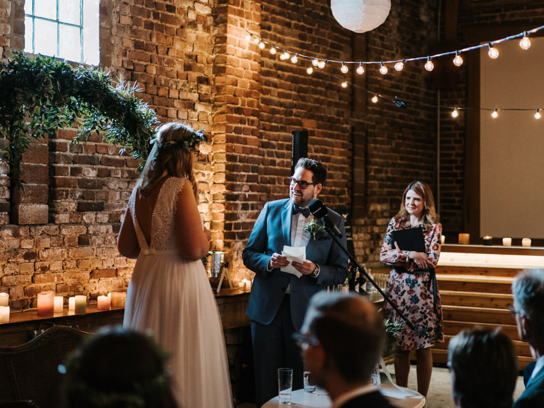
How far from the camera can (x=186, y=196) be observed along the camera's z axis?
2.97m

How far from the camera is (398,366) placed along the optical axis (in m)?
4.66

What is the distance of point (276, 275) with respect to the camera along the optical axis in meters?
3.74

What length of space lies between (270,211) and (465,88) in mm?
4948

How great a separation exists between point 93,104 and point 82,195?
0.88 m

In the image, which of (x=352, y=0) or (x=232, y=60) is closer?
(x=352, y=0)

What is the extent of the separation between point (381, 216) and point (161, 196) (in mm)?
4643

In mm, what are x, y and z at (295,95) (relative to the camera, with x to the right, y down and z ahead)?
(233, -1056, 6135)

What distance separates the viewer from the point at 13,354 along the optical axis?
2.98 m

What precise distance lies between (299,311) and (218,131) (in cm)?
210

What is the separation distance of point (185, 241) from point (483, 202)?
5.78m

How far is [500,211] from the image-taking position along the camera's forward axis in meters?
7.76

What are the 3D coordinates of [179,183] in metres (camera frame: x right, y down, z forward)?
(-0.44, -0.10, 3.00)

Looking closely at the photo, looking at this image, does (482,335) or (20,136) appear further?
(20,136)

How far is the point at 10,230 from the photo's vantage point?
388 centimetres

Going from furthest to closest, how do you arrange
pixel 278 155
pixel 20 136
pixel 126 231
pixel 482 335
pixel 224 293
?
pixel 278 155 → pixel 224 293 → pixel 20 136 → pixel 126 231 → pixel 482 335

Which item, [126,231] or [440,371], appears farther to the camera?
[440,371]

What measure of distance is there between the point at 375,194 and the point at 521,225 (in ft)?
6.40

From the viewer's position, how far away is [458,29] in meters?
8.03

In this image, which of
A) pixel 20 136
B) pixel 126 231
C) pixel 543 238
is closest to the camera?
pixel 126 231

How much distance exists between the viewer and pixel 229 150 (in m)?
5.24

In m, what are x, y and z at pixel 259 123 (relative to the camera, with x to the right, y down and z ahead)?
(-0.11, -0.73, 5.70)

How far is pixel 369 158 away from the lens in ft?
23.2
